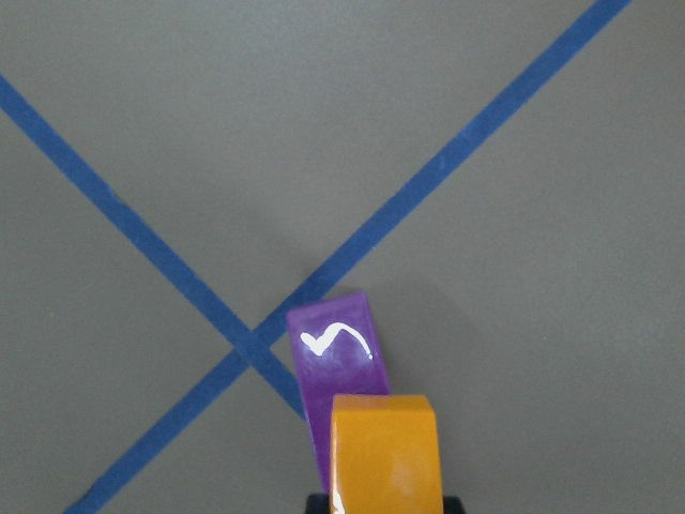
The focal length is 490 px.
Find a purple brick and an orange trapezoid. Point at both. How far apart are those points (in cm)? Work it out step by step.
Purple brick: pixel (336, 359), depth ≈ 17.9 cm
Orange trapezoid: pixel (386, 456), depth ≈ 14.5 cm
Offset across the image ≈ 2.6 cm
Depth offset = 17.9 − 14.5 = 3.4 cm
Distance = √(offset across the image² + depth offset²) = √(2.6² + 3.4²) = 4.3 cm
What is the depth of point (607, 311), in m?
0.20
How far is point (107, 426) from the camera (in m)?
0.21
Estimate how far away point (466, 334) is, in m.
0.20
